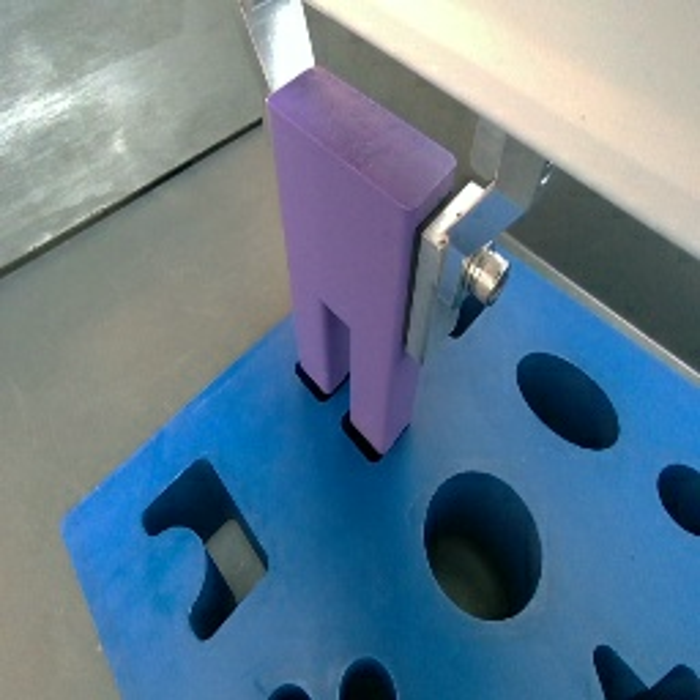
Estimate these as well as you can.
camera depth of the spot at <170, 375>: 27.0 cm.
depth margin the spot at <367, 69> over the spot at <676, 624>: 23.6 cm.
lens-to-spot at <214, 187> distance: 36.9 cm.
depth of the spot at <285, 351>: 21.0 cm.
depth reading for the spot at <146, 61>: 37.0 cm.
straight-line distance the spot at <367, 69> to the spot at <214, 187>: 15.7 cm.
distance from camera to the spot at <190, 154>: 38.3 cm.
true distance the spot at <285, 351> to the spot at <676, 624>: 17.0 cm.
